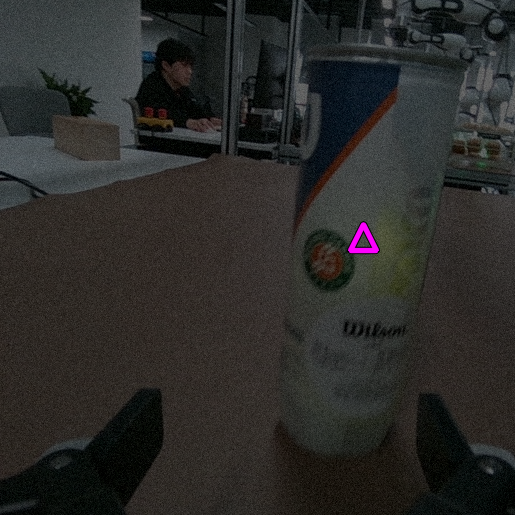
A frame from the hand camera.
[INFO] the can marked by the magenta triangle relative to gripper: Right: 0.03 meters / up: 0.07 meters / forward: 0.03 meters
